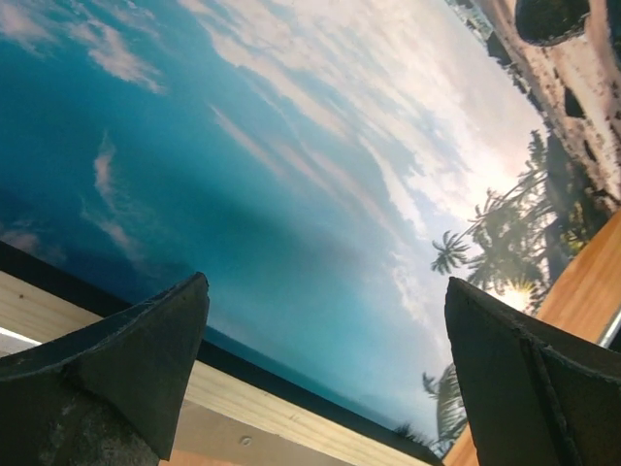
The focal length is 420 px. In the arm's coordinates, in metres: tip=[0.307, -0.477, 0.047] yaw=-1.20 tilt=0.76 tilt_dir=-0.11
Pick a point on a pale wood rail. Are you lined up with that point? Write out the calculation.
Pale wood rail: at (599, 279)
Going straight down, the gripper lands at: (294, 261)
Gap right in the picture ≈ 0.223 m
Gap up in the picture ≈ -0.039 m
Picture right, in the arm's axes = (cos(yaw), sin(yaw)) = (cos(-1.20), sin(-1.20)) = (0.362, -0.932)
Picture up, in the arm's axes = (-sin(yaw), cos(yaw)) = (0.932, 0.362)
Move = gap right × picture right + gap up × picture up = 0.223 × (0.362, -0.932) + (-0.039) × (0.932, 0.362) = (0.044, -0.222) m
New position = tip + move = (0.307, -0.477) + (0.044, -0.222) = (0.351, -0.699) m
Length of the move = √(0.044² + (-0.222)²) = 0.226 m
Lined up (within 0.02 m)? 0.226 ≥ 0.02, so no
